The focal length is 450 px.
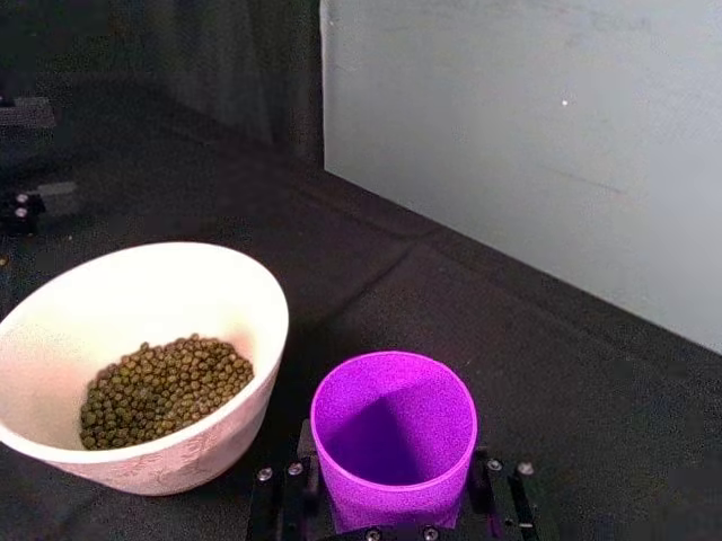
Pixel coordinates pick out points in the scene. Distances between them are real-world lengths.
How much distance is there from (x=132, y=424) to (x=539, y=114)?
589mm

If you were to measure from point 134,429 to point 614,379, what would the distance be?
29.3cm

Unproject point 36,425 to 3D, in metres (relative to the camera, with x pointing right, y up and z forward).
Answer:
(-0.144, -0.069, 0.196)

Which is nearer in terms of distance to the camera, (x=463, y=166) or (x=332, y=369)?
(x=332, y=369)

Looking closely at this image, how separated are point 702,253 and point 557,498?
47.4 centimetres

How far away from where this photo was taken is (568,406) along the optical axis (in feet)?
0.906

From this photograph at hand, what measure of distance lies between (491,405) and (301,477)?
17.5 centimetres

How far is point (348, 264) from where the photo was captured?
369 mm

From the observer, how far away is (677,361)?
30.2 centimetres

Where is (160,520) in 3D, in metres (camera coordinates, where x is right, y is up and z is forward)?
(-0.097, -0.122, 0.215)

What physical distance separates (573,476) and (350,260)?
217 millimetres

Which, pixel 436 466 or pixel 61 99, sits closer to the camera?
pixel 436 466

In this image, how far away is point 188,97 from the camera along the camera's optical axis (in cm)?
75.2

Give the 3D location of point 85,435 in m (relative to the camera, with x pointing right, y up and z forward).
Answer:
(-0.142, -0.085, 0.228)

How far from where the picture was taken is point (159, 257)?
256mm

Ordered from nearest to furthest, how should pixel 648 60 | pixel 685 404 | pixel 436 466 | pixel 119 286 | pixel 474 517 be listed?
pixel 436 466, pixel 474 517, pixel 119 286, pixel 685 404, pixel 648 60

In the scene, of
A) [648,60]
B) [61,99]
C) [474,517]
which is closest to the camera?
[474,517]

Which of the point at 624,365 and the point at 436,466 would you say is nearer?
the point at 436,466

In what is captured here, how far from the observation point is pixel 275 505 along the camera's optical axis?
0.418 ft

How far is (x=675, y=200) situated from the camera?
0.541 metres

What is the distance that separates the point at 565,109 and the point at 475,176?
0.167 metres

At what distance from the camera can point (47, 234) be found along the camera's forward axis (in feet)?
1.288

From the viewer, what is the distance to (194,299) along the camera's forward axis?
0.270 metres
